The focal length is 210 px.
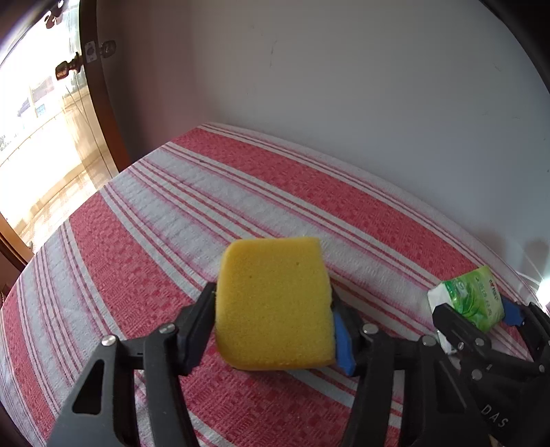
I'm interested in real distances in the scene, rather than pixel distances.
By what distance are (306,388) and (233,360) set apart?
0.046 meters

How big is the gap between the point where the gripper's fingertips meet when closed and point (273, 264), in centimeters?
3.0

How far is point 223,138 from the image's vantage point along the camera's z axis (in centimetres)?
26.0

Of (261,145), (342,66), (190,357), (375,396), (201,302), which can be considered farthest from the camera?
(261,145)

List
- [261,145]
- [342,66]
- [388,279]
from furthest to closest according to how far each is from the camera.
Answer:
[261,145]
[342,66]
[388,279]

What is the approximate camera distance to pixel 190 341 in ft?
0.232

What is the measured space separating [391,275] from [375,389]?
10.9 centimetres

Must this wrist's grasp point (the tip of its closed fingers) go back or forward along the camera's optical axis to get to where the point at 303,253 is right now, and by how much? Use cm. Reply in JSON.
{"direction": "back", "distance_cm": 1.9}

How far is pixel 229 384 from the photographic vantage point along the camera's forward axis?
92mm

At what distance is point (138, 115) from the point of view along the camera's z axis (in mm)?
458

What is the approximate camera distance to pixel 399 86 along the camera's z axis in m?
0.141

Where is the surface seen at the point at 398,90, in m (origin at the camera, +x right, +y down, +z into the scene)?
(0.132, -0.146, 0.145)

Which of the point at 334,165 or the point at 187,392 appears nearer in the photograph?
the point at 187,392

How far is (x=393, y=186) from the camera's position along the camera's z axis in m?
0.205

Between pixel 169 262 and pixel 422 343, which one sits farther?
pixel 169 262

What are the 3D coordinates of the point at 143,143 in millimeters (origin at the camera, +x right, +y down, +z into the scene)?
(-404, -292, 547)

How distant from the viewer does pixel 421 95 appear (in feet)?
0.435

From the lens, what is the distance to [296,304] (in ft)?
0.311

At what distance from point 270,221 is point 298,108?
6.56 inches

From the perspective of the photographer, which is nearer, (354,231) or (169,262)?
(169,262)

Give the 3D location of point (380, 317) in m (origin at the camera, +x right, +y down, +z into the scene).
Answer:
(0.073, 0.055, 0.116)

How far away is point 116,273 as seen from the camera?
0.130 meters

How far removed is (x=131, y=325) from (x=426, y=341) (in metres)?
0.163

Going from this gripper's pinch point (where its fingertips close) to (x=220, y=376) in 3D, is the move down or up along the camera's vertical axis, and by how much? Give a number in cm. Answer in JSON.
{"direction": "down", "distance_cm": 4.3}

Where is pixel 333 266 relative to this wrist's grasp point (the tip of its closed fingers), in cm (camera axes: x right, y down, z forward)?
(4.5, -1.2, 1.0)

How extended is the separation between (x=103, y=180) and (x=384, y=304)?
826mm

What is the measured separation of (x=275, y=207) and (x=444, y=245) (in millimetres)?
172
